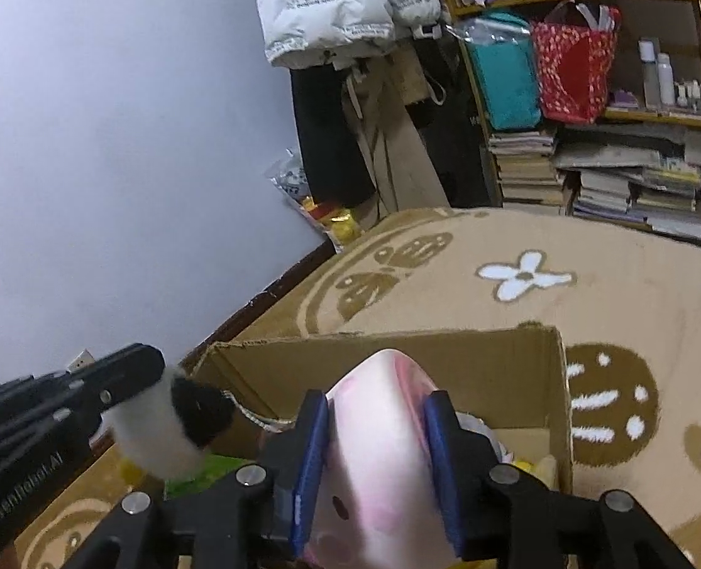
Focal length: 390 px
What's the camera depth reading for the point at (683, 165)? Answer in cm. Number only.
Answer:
70.6
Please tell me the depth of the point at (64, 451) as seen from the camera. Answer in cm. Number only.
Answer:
8.7
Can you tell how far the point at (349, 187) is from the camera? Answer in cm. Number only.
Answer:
115.0
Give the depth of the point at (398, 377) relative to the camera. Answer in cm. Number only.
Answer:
11.3
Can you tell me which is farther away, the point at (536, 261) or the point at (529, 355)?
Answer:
point at (536, 261)
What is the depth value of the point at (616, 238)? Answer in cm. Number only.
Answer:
38.4
